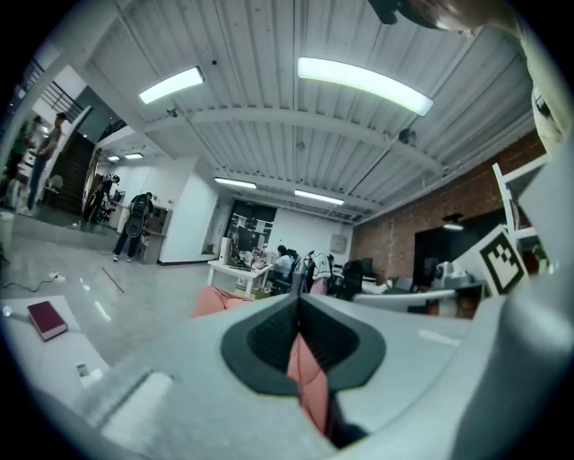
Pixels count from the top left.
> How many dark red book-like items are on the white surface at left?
There is one.
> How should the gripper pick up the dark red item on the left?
Grip it gently across its narrower sides and keep it level while lifting.
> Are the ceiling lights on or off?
Switched on
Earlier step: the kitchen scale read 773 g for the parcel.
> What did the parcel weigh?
The parcel weighed 773 g.
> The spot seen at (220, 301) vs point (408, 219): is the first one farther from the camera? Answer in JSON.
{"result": false}
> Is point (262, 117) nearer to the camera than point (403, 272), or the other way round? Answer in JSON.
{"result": "point (262, 117)"}
